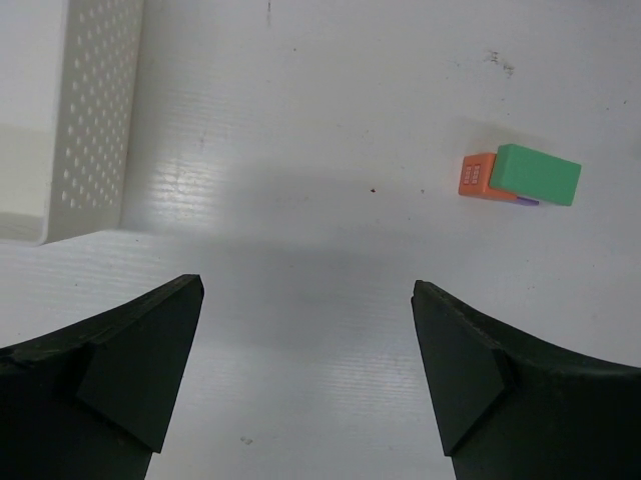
Question: Which direction, right or left, would a camera pan that heads toward the green block at column 526, row 172?
Answer: Right

Question: If the orange block at column 477, row 165 swapped spots with whatever lies at the centre of the frame, would the centre item head left or right?
Answer: Right

